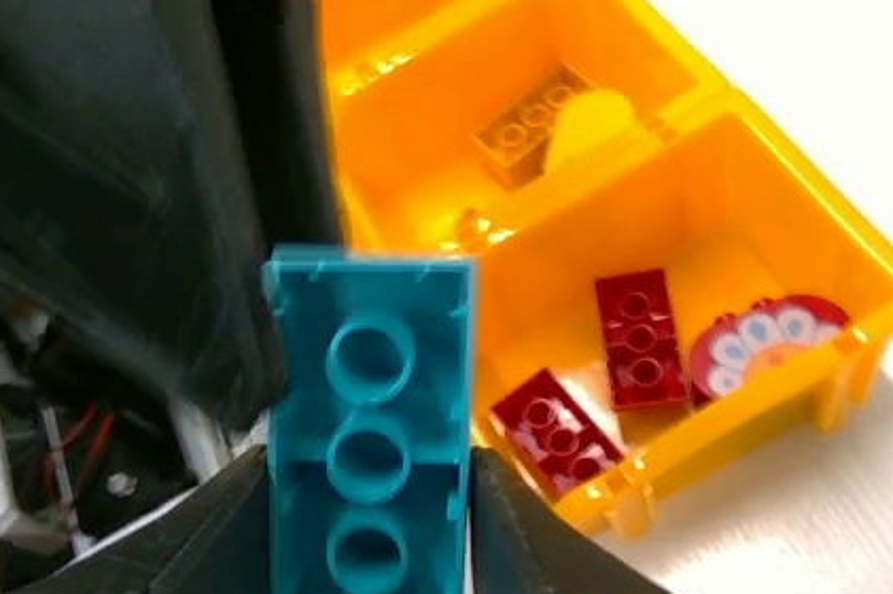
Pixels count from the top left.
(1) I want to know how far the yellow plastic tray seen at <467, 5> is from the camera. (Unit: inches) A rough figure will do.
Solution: In camera coordinates, the yellow plastic tray seen at <467, 5> has a depth of 16 in.
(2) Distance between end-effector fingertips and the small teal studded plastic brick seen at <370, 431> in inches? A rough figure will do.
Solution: Distance from the claw tips to the small teal studded plastic brick seen at <370, 431> is estimated at 1 in.
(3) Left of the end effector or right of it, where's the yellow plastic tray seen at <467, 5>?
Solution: The yellow plastic tray seen at <467, 5> lies to the gripper's right.
